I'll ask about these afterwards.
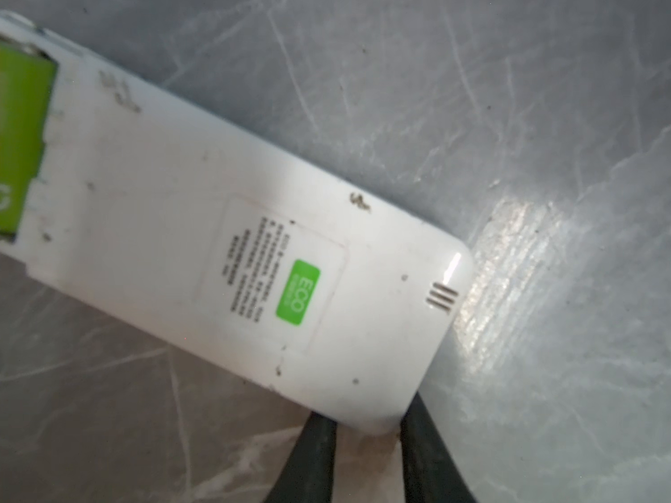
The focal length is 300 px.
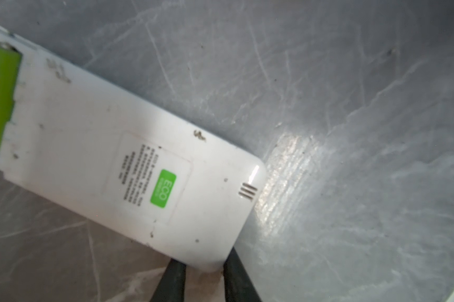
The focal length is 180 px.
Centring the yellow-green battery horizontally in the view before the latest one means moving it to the right.
